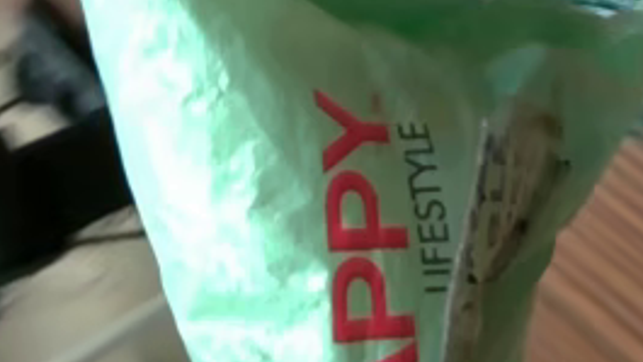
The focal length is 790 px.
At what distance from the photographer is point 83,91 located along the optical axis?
0.524 metres

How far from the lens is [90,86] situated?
0.518 metres

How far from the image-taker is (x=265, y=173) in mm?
62

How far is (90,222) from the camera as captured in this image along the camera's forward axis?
459 mm

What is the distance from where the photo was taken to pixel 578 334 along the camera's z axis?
360mm
